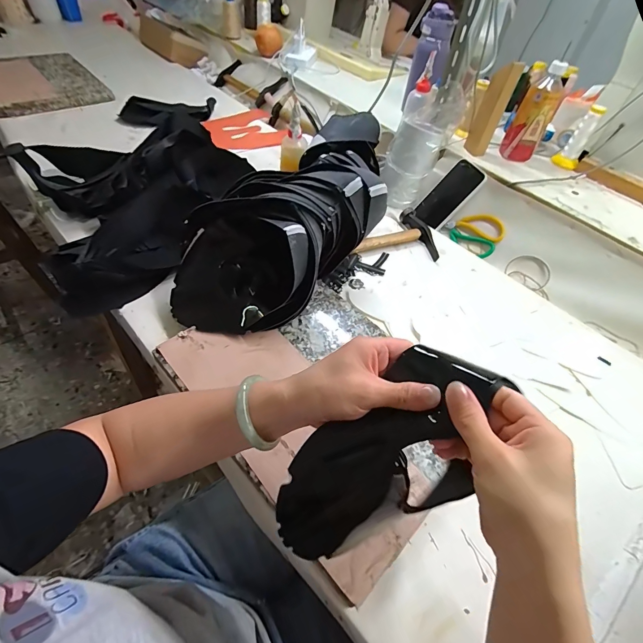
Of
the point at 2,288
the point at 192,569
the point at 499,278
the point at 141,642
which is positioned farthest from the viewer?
the point at 2,288

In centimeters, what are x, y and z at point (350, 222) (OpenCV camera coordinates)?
(4.5, -15.4, 55.3)

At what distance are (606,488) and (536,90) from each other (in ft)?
2.421

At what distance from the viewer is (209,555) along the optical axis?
16.74 inches

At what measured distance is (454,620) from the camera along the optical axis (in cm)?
35.1

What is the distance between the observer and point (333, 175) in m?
0.556

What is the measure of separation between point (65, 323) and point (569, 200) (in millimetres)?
1611

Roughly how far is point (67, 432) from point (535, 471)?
14.23 inches

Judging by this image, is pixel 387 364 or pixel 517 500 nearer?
pixel 517 500

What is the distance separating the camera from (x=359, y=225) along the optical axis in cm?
55.8

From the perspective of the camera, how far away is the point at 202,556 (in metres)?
0.424

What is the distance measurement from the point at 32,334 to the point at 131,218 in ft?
3.365

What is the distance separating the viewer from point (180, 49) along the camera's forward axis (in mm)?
1274

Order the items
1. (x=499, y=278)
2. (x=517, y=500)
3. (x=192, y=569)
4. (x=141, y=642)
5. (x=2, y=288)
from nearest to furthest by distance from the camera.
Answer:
(x=517, y=500), (x=141, y=642), (x=192, y=569), (x=499, y=278), (x=2, y=288)

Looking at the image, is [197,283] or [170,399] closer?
[170,399]

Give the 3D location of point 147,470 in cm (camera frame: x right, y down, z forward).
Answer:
(-15.9, 13.6, 32.5)

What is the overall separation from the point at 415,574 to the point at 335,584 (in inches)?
3.57

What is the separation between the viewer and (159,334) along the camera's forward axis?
535 millimetres

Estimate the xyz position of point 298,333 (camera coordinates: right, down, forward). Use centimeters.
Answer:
(-3.4, 1.8, 53.3)

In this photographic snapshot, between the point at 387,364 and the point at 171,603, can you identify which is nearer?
the point at 387,364

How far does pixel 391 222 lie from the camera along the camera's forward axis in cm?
77.2

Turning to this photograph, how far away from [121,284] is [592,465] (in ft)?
2.355

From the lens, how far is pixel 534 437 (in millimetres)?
230
